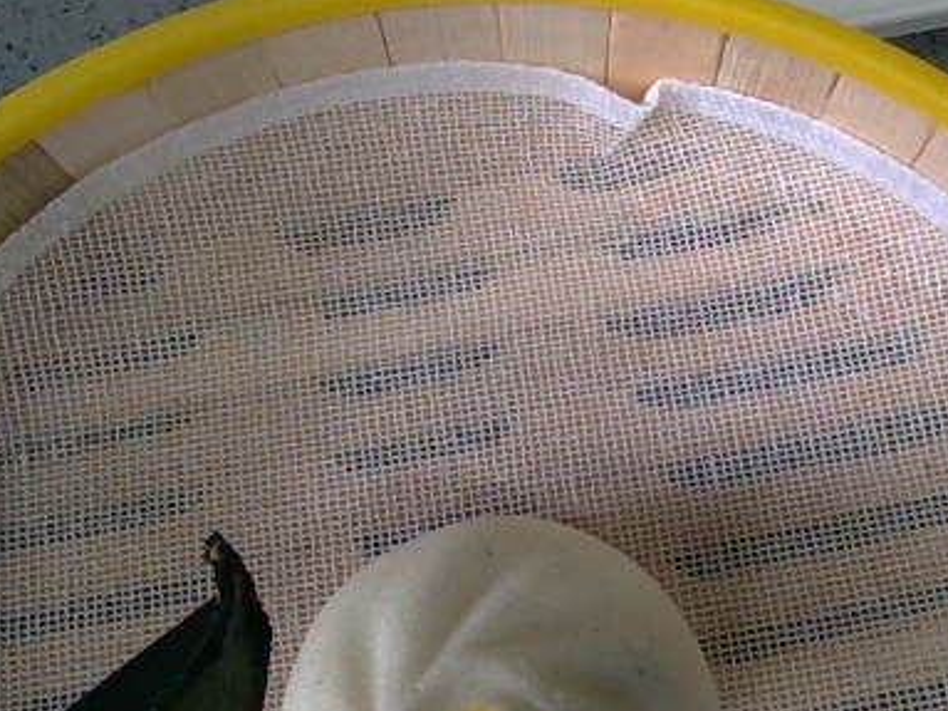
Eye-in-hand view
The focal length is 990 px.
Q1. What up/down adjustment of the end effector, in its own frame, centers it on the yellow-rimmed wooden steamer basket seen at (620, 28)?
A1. up 4.5 centimetres

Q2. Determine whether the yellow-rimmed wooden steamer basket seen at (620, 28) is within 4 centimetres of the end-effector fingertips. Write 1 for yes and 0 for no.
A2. 0

